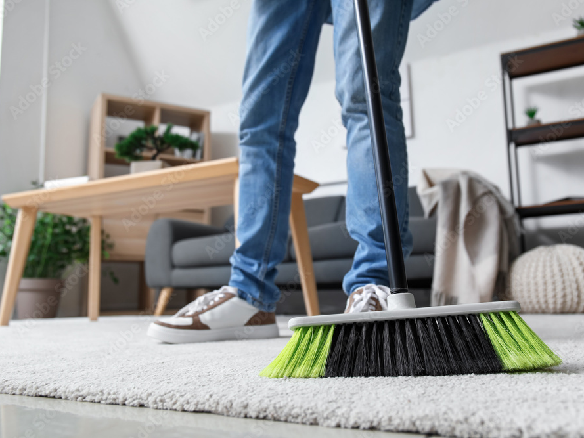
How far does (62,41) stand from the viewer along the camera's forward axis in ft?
11.3

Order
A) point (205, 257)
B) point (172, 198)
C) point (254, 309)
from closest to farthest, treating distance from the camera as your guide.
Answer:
point (254, 309)
point (172, 198)
point (205, 257)

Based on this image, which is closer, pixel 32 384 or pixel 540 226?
pixel 32 384

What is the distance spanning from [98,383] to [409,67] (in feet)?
9.51

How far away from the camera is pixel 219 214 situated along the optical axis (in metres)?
3.77

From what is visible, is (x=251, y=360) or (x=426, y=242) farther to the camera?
(x=426, y=242)

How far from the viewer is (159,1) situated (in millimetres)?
3465

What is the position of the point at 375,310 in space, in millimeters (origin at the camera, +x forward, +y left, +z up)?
(664, -116, -126)

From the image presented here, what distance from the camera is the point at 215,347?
769 mm

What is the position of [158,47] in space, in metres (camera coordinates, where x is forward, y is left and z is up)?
(3.76, 1.03, 1.33)

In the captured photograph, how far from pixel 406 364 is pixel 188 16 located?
3.52 meters

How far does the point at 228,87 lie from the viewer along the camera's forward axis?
374 cm

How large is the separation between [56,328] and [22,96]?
2151 millimetres

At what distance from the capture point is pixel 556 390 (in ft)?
1.17

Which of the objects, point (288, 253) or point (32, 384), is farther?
point (288, 253)

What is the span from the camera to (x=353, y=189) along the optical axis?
780mm

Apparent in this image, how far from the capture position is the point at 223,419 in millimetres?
363

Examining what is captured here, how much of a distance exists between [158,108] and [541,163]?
2.58 metres

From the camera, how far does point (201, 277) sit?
7.92ft

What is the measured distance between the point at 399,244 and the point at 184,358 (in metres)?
0.32

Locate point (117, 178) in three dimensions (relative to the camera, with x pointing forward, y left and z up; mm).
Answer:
(1441, 515, 119)

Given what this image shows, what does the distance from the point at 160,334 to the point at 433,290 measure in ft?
4.32

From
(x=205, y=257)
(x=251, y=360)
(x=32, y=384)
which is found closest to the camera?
(x=32, y=384)
